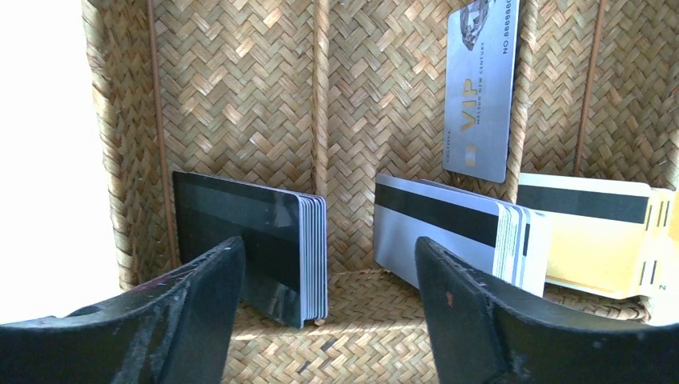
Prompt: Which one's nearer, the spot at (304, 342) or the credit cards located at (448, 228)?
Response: credit cards located at (448, 228)

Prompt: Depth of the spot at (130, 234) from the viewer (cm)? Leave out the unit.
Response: 14.3

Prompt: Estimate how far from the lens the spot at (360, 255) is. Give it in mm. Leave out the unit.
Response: 213

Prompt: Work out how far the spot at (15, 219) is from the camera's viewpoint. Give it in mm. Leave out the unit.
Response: 186

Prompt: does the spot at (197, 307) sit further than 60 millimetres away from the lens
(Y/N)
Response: Y

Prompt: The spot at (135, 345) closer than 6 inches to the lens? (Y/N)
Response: Y

